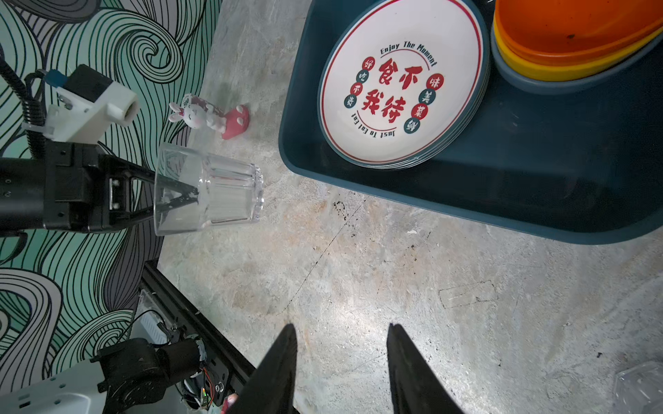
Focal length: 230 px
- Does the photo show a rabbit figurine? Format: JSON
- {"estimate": true}
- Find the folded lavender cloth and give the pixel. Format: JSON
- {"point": null}
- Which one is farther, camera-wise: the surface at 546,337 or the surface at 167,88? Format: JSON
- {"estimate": "surface at 167,88"}
